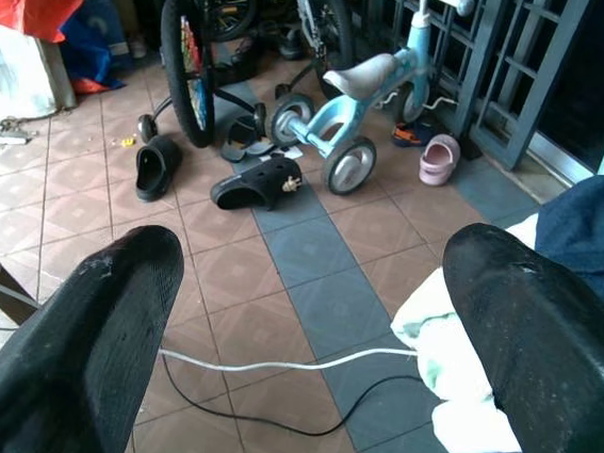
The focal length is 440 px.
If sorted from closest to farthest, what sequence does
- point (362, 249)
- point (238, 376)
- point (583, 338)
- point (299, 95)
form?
point (583, 338) < point (238, 376) < point (362, 249) < point (299, 95)

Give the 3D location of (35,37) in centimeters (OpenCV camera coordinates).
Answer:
(-91.2, -64.6, 145.5)

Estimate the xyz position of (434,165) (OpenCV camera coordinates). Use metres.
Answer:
(0.364, -0.167, 1.203)

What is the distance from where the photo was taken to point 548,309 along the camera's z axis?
0.07 m

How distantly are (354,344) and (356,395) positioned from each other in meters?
0.11

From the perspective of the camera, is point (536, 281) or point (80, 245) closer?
point (536, 281)

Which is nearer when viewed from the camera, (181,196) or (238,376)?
(238,376)

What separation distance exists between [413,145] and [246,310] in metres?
0.72

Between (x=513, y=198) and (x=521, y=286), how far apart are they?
4.079ft

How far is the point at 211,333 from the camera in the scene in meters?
0.97

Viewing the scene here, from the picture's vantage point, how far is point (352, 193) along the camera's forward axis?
123.1cm

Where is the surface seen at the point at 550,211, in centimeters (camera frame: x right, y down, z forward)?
(17.3, -1.0, 30.6)

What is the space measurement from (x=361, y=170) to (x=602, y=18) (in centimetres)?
66.9

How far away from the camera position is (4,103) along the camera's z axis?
153.5 cm

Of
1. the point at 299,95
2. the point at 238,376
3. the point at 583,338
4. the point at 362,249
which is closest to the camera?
the point at 583,338

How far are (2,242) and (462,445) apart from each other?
1.28 meters

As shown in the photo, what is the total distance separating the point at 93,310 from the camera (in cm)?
6.3

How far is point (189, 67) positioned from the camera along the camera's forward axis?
4.190ft

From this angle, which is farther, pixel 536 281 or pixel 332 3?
pixel 332 3

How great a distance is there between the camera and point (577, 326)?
0.205 ft

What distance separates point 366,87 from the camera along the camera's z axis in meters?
1.18

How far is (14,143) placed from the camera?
1472 mm

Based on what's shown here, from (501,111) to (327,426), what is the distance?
94.1 centimetres
